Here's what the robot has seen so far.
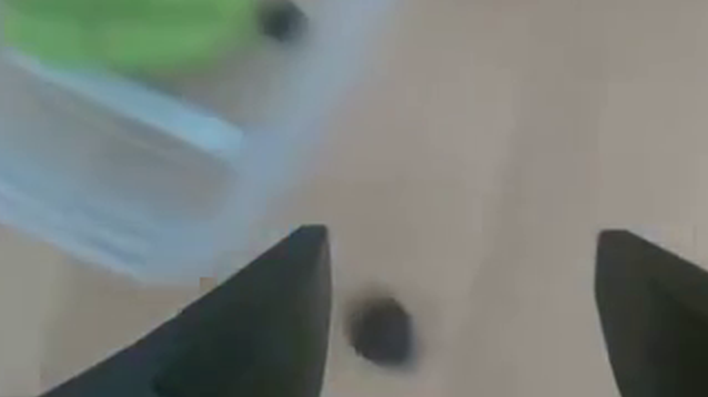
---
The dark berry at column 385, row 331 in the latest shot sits 265 mm from the camera.
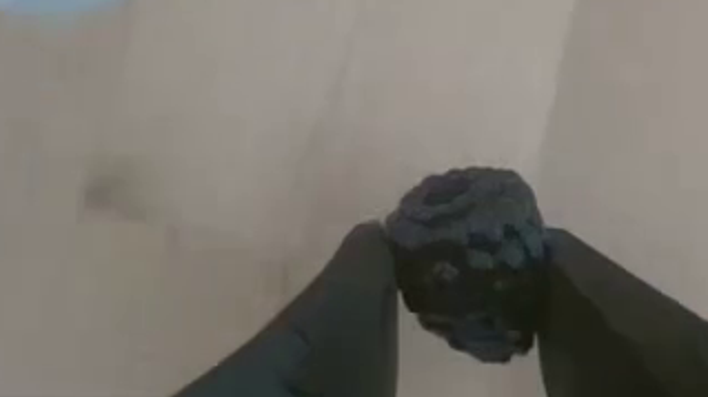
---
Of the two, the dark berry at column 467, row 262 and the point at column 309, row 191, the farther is the point at column 309, row 191.
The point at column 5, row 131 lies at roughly 152 mm from the camera.
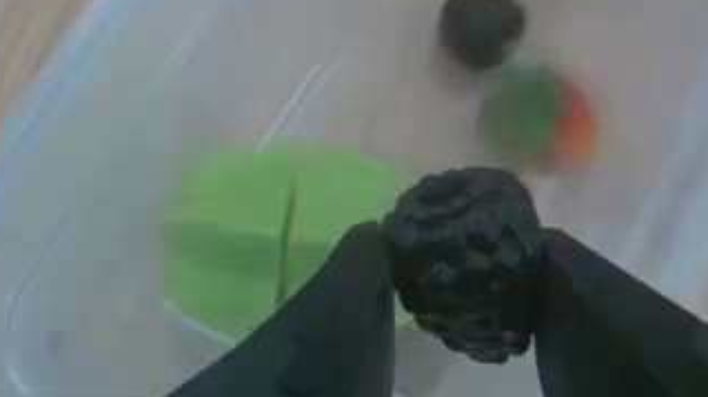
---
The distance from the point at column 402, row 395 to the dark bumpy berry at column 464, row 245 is 115 mm.
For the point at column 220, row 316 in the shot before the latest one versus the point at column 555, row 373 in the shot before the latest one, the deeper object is the point at column 220, row 316 in the shot before the latest one.
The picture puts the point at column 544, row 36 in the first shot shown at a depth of 267 mm.
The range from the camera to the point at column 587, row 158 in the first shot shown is 271 mm.
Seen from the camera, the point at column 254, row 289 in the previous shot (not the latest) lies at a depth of 153 mm.
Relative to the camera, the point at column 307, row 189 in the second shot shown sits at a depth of 154 mm.
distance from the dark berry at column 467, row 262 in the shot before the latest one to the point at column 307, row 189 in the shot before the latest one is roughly 63 mm
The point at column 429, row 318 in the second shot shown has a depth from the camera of 102 mm.
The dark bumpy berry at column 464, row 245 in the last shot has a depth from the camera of 95 mm.
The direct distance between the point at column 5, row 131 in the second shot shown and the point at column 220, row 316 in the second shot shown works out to 59 mm.
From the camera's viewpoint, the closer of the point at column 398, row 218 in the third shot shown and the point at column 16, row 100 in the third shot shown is the point at column 398, row 218 in the third shot shown.
